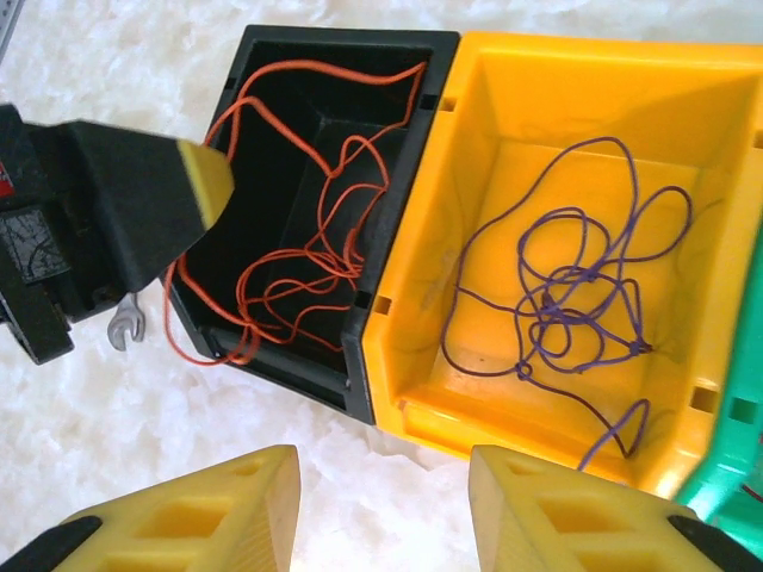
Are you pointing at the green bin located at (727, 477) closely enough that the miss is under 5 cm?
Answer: No
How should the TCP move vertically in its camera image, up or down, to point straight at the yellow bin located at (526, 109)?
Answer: Up
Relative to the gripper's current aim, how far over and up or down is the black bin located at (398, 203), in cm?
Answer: 0.7 cm to the right / 2.1 cm up
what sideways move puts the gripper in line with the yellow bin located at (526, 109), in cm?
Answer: 7.0 cm to the right
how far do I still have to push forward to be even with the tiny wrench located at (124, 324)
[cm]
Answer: 22.7 cm
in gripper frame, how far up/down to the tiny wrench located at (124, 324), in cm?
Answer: 9.7 cm down
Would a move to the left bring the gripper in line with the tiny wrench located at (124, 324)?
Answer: Yes
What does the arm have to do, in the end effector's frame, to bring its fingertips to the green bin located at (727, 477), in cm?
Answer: 10.5 cm to the right / 4.0 cm down / 3.3 cm forward
